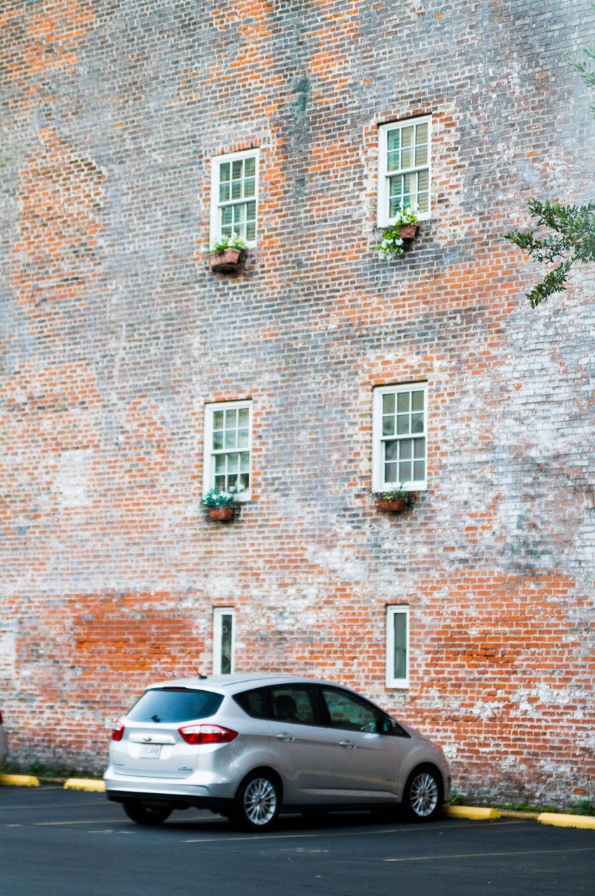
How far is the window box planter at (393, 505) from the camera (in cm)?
1826.6
